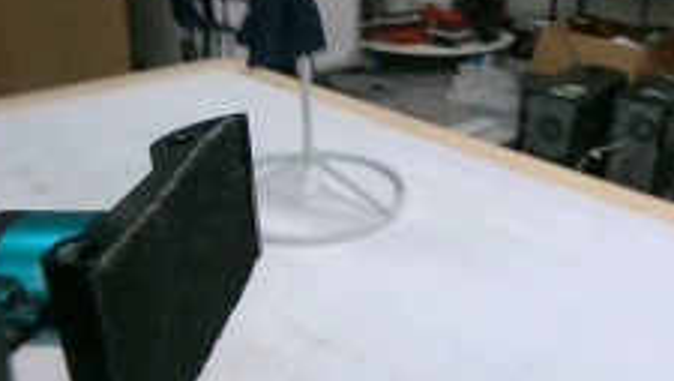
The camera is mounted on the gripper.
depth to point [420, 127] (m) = 0.65
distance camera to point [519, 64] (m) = 3.21
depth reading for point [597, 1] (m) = 3.10
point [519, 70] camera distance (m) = 3.14
